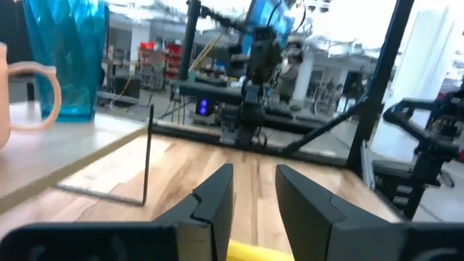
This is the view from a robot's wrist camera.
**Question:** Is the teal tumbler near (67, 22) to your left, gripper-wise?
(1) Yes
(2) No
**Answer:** 1

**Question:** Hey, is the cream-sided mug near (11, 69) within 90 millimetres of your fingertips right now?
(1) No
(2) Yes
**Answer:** 1

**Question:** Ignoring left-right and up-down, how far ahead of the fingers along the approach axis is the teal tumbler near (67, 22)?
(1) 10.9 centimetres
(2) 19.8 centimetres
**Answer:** 2

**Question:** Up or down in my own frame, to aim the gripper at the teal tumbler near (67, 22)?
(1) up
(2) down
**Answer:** 1

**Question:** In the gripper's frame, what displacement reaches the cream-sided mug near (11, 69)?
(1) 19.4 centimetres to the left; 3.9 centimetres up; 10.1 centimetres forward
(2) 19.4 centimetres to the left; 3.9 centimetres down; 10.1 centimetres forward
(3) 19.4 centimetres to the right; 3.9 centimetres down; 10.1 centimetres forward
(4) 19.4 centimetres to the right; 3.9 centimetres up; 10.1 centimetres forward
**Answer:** 1

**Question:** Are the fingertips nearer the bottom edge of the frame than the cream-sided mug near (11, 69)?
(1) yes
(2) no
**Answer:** 1

